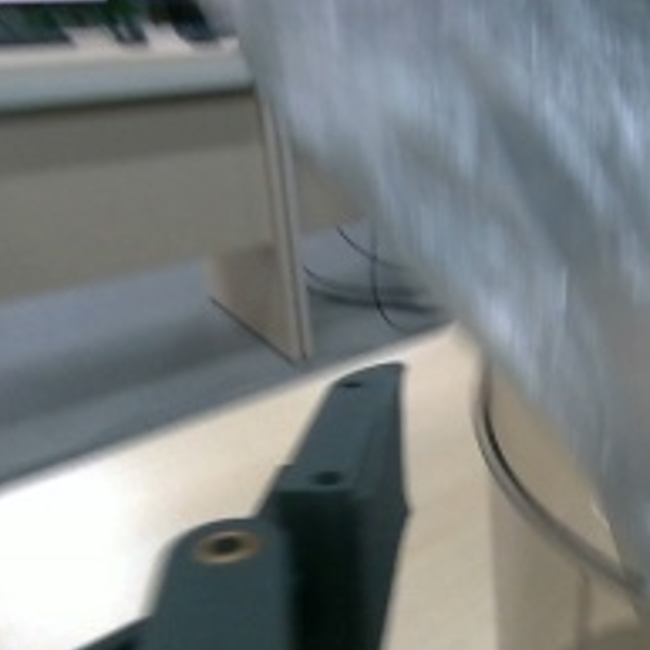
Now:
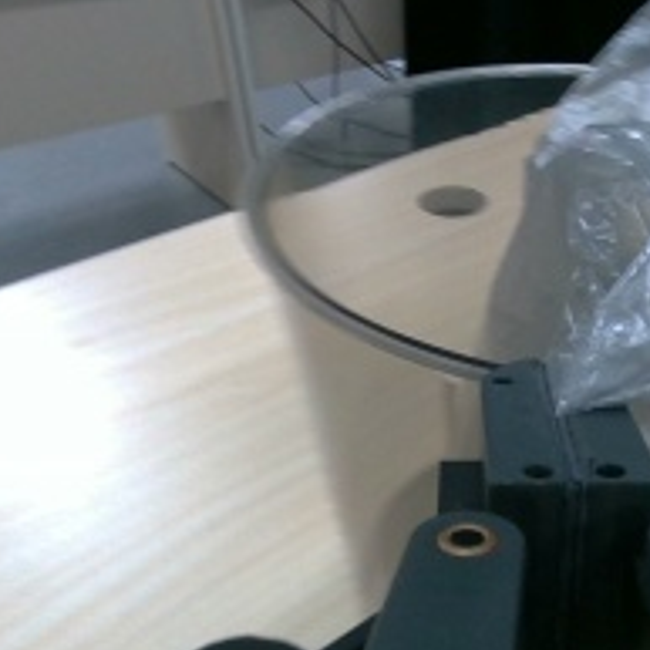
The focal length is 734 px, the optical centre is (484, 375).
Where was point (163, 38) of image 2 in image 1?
[220, 190]
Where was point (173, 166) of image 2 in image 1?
[214, 302]
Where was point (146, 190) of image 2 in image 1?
[188, 325]
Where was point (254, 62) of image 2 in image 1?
[301, 210]
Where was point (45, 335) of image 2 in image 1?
[151, 504]
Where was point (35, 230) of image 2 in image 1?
[80, 363]
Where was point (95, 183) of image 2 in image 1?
[140, 318]
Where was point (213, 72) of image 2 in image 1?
[263, 219]
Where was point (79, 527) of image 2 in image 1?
out of view
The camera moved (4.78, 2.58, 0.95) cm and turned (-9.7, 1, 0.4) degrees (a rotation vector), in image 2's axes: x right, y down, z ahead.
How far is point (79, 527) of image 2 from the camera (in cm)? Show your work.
In image 1: out of view, so can't triangulate
Depth by eye: about 28.9 cm
